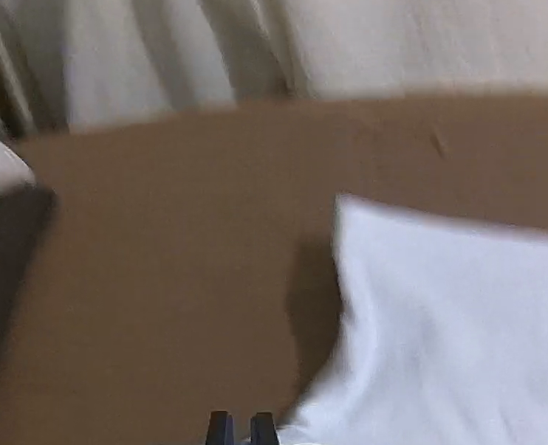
What's the distance to the point at (141, 198) from the camera position, in millimeters? No need to be exact. Number only.
Answer: 505
Find the real distance, not the image one, between the point at (371, 287) and the point at (521, 21). Use millimeters. No need to be exact. Number only.
Answer: 666
I need to know which is nearer the camera, the point at (226, 291) or the point at (521, 21).
Answer: point at (226, 291)
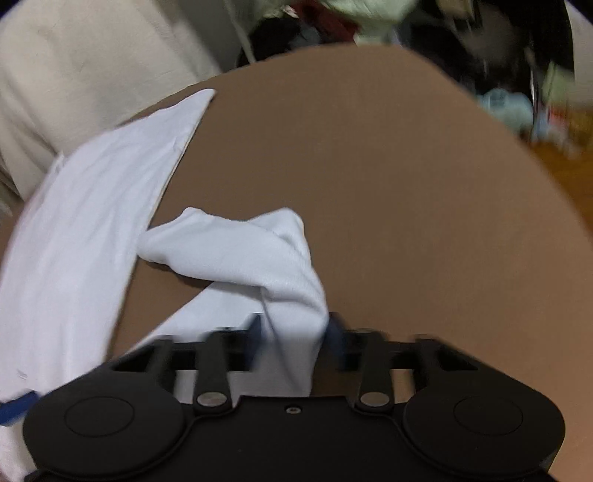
What's the distance to the point at (103, 191) from the camera position, in millimeters? No need to be exact. Number only.
Answer: 301
Find the real distance, not the image one, between the point at (415, 471) and the point at (103, 191). Use millimeters. No need to be exact. Number only.
Answer: 406
I need to know which is nearer the camera, the point at (433, 227) or the point at (196, 138).
Answer: point at (433, 227)
